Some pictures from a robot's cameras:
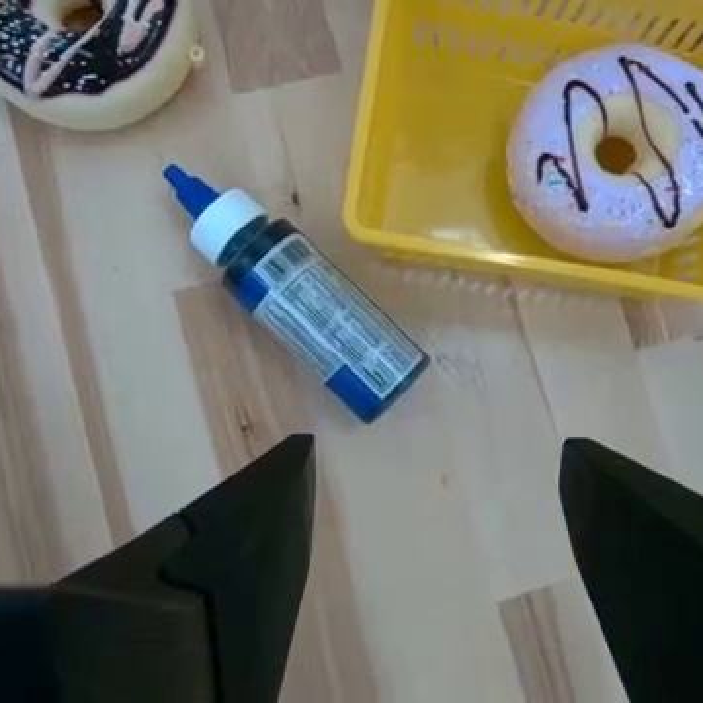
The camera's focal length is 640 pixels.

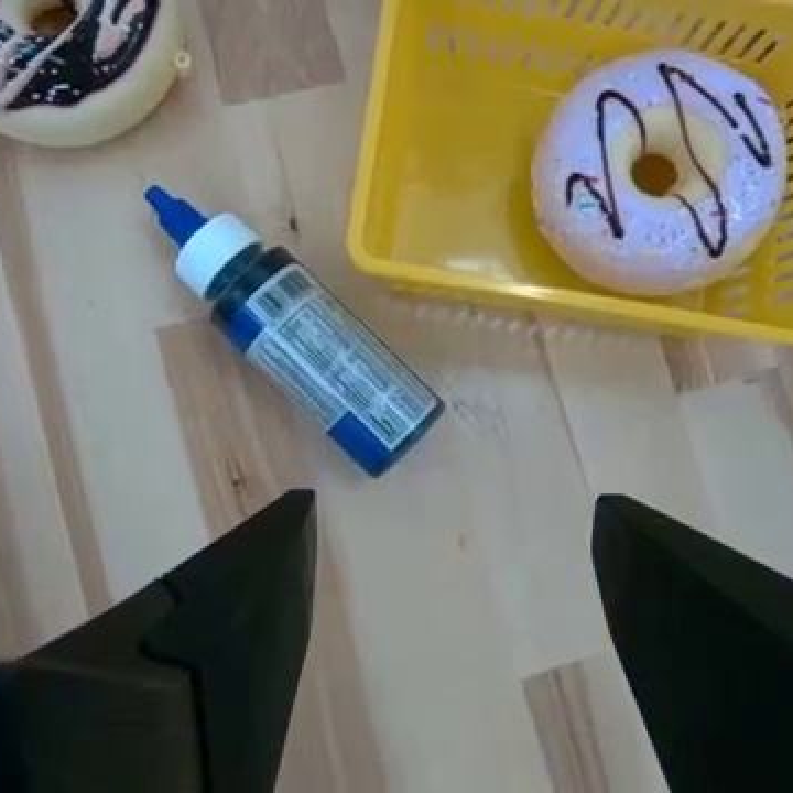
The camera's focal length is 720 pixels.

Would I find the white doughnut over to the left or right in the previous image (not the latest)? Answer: Right.
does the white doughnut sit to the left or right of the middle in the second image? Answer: Right.
